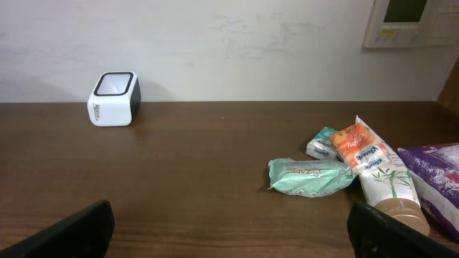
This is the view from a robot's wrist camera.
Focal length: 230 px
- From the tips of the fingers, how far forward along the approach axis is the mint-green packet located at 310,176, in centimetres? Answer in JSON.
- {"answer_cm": 18.8}
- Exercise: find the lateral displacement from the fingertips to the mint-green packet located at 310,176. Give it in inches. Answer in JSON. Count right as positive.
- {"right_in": 4.4}
